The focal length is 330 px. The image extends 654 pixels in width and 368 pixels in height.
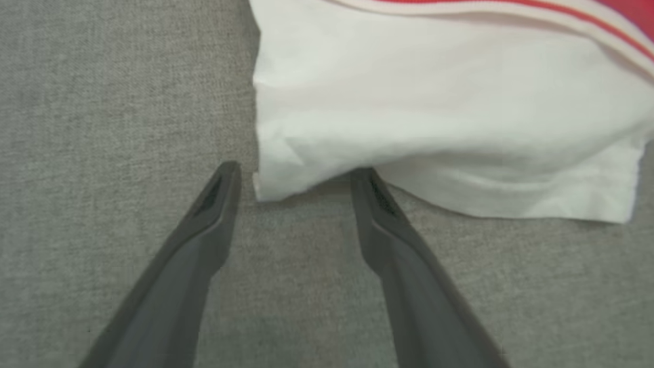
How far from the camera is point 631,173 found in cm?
12.1

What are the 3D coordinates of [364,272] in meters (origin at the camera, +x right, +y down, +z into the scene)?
(0.011, 0.028, 0.109)

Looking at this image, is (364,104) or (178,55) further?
(178,55)

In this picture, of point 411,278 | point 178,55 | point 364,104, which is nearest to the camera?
point 411,278

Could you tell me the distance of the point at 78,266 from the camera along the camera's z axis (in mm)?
93

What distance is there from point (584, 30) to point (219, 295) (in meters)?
0.142

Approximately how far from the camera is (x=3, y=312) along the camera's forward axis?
0.087 meters

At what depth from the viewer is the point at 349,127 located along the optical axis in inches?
3.44

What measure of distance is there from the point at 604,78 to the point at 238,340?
5.46 inches

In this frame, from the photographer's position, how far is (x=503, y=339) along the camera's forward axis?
11.5cm

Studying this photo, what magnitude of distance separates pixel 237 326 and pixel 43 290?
6.0 cm

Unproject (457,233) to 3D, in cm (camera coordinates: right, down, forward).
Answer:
(4.2, 1.6, 11.6)

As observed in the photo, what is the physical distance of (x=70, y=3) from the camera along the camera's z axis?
11.3 cm

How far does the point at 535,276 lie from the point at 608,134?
5.0 cm

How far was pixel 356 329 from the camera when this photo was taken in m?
0.106

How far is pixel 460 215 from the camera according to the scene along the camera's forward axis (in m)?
0.117

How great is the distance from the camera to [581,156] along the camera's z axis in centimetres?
11.0

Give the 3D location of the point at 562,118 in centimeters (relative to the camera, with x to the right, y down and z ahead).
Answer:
(6.8, -1.9, 10.1)

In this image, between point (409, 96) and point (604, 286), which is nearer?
point (409, 96)

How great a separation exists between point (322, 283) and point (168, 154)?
65 mm

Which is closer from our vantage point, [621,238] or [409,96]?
[409,96]

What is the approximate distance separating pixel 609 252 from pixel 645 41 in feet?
0.234

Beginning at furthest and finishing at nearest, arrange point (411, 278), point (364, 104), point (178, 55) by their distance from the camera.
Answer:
1. point (178, 55)
2. point (364, 104)
3. point (411, 278)
